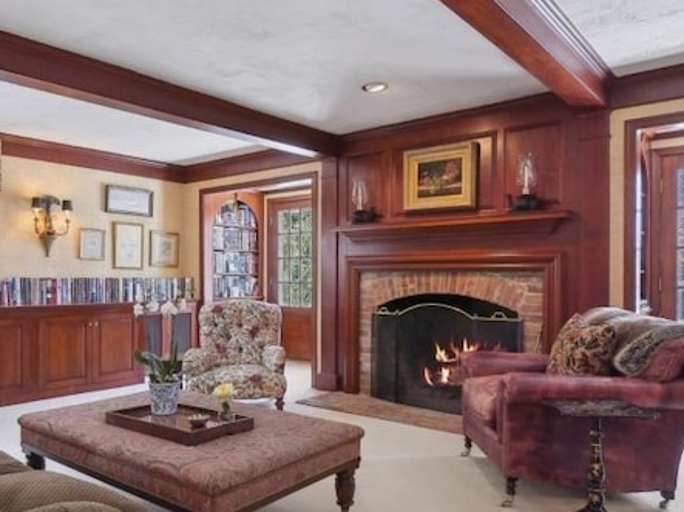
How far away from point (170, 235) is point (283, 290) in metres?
1.77

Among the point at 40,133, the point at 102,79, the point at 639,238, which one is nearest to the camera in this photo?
the point at 102,79

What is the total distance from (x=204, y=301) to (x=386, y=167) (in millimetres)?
2829

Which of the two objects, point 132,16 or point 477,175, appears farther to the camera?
point 477,175

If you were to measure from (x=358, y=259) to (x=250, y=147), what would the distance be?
68.4 inches

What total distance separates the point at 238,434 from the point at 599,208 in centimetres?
300

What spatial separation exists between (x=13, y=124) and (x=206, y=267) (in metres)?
2.59

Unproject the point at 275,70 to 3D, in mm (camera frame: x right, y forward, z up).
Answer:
(-433, 3632, 1195)

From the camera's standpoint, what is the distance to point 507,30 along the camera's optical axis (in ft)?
8.90

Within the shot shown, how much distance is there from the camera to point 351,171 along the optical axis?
17.7 ft

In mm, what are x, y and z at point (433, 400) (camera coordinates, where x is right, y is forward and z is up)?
(754, 4796, -1212)

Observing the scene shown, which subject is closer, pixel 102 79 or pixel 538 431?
pixel 538 431

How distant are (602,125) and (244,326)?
3043 millimetres

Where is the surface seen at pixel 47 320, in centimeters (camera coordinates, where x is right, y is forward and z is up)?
(-264, 488, -57)

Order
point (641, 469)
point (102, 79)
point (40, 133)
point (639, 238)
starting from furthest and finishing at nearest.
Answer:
point (40, 133), point (639, 238), point (102, 79), point (641, 469)

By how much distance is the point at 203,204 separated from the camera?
660 cm

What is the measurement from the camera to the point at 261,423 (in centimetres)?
258

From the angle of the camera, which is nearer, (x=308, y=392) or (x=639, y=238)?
(x=639, y=238)

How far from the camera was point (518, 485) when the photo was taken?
3095 millimetres

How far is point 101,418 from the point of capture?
2.61m

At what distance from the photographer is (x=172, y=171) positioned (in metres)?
6.62

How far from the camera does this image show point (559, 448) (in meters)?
2.80

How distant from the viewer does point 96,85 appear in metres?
3.39
